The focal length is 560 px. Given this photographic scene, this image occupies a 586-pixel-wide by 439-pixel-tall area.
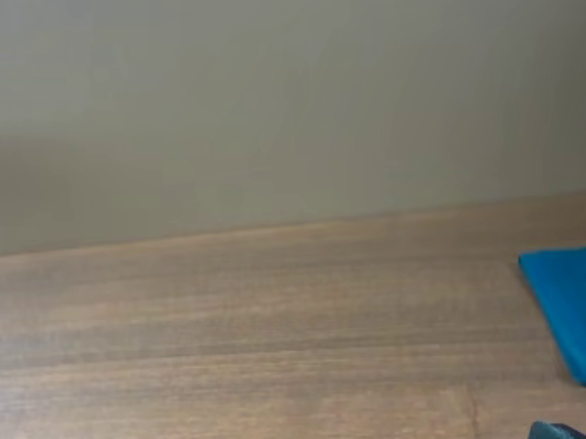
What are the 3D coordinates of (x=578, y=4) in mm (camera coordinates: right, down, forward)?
(259, -196, 528)

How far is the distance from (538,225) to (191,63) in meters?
0.377

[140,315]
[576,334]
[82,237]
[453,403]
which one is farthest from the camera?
[82,237]

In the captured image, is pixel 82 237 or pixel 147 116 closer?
pixel 147 116

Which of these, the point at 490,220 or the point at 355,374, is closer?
the point at 355,374

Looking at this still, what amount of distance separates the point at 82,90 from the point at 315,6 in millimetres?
251

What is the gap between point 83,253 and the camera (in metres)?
0.644

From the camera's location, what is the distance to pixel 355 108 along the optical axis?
1.891 feet

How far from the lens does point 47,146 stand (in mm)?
604

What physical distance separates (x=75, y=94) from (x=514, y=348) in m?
0.477

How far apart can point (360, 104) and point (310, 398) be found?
12.40 inches

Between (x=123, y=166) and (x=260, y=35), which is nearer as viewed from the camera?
(x=260, y=35)

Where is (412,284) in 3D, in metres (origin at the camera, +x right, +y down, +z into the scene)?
(0.103, 0.056, 0.488)

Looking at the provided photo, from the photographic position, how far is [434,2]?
53.0cm

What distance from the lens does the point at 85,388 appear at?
41.4 cm

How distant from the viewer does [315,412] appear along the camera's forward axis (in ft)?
1.189

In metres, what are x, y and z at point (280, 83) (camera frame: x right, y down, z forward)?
(-0.013, -0.135, 0.567)

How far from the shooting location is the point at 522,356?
38.5cm

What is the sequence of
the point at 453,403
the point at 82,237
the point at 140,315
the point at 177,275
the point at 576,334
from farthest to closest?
the point at 82,237, the point at 177,275, the point at 140,315, the point at 576,334, the point at 453,403

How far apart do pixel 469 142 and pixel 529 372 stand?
0.285 metres

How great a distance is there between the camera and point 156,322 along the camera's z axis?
48.5cm

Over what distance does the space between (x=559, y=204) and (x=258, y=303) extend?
332 millimetres

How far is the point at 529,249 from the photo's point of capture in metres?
0.517
